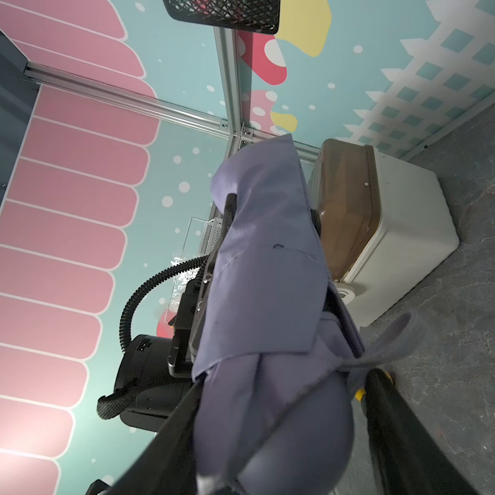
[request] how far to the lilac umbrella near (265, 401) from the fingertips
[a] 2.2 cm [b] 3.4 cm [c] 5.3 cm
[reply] a
